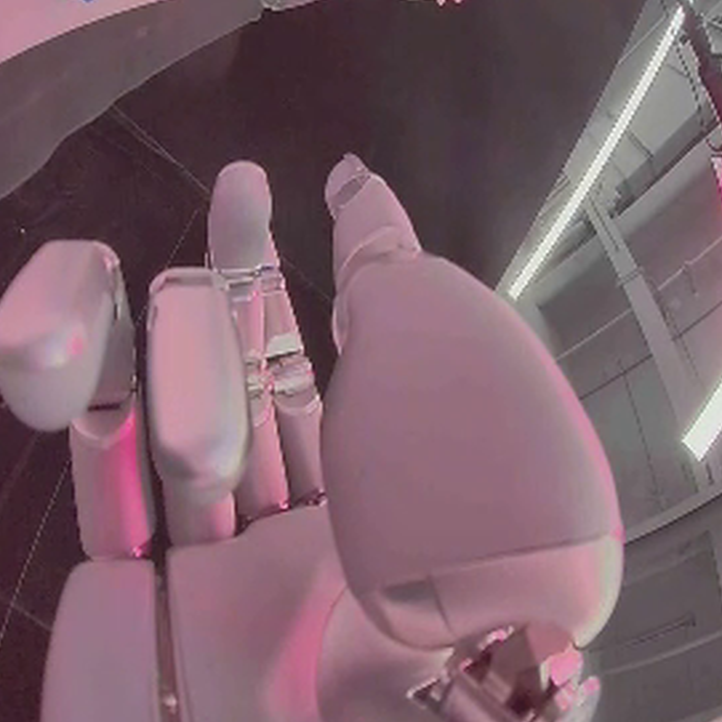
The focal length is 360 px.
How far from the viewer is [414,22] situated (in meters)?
0.721

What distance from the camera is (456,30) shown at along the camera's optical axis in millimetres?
743

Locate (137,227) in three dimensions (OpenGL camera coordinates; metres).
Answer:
(-0.521, 0.232, -0.713)

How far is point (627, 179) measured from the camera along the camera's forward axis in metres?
2.356

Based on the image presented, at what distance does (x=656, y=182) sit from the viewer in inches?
77.39

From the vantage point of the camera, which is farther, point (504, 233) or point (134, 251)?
point (504, 233)

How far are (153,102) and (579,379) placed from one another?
2785 millimetres

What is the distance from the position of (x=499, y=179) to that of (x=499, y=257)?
0.729ft

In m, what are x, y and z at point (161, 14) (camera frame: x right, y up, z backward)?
(-0.210, 0.280, -0.265)

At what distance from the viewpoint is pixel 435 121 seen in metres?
0.870

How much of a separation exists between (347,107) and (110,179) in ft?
1.980

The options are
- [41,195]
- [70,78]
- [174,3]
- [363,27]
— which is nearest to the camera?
[70,78]

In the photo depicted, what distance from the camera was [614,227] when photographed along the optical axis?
206.3cm

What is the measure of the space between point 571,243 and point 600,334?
657mm

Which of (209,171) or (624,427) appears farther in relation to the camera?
(624,427)

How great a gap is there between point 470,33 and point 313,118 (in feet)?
1.509

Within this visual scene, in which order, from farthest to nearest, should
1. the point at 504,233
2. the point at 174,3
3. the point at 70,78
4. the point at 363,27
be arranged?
the point at 504,233
the point at 363,27
the point at 174,3
the point at 70,78

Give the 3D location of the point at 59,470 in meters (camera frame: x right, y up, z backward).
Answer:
(-0.584, -0.196, -0.559)

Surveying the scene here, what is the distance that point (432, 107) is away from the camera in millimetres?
849

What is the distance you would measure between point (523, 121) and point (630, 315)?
6.360 ft

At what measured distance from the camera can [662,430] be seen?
1.784m

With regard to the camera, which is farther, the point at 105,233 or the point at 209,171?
the point at 209,171

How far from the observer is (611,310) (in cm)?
224.7
